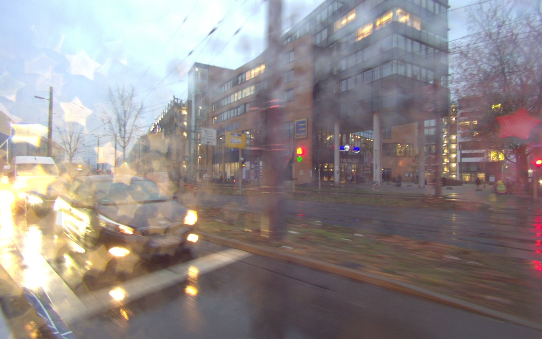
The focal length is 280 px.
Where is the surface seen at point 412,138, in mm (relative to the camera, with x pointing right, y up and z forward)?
(36003, 7256, 69838)

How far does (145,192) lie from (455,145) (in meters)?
38.1

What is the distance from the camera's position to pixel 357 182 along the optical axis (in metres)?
41.9

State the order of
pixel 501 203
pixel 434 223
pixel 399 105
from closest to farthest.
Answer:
1. pixel 434 223
2. pixel 501 203
3. pixel 399 105

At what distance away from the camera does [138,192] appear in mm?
6460

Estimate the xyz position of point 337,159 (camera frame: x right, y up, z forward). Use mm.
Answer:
(10847, 1341, 43265)

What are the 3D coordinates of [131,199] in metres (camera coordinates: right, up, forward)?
(-3.07, -0.67, 6.39)

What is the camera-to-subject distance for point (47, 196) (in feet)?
32.2

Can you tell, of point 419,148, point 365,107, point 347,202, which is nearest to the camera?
point 347,202

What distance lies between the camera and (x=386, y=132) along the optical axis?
7229 centimetres

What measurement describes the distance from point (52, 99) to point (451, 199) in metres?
34.8

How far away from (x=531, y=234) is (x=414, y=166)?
68.8 metres

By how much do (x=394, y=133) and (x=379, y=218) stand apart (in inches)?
2557

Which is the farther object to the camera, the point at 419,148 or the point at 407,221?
the point at 419,148

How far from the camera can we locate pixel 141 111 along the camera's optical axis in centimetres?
1344

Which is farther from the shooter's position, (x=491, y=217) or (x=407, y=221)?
(x=491, y=217)

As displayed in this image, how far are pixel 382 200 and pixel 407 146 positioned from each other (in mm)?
58787

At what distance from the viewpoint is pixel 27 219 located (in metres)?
9.57

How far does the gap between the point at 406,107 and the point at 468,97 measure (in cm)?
798

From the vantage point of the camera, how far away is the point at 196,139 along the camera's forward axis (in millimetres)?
35097

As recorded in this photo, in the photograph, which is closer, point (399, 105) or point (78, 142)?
point (78, 142)

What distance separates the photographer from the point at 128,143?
13.7m

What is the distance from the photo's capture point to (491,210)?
13575 mm
